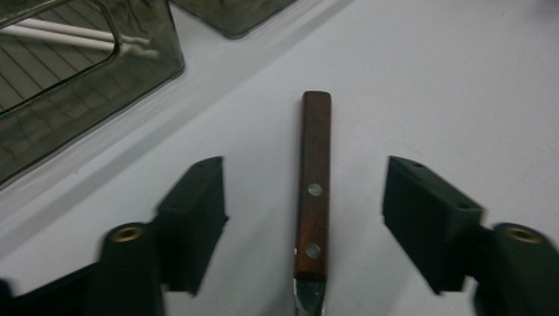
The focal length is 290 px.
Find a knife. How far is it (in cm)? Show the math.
Pixel: (314, 198)
Edge pixels: (298, 202), (328, 204)
Span in the image = sqrt((328 - 298)^2 + (204 - 202)^2) = 30 px
Real span: about 1.3 cm
Distance from the camera = focal length * real span / span in the image = 290 * 1.3 / 30 = 12.6 cm
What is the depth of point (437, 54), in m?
0.196
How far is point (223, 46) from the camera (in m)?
0.190
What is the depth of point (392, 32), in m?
0.206
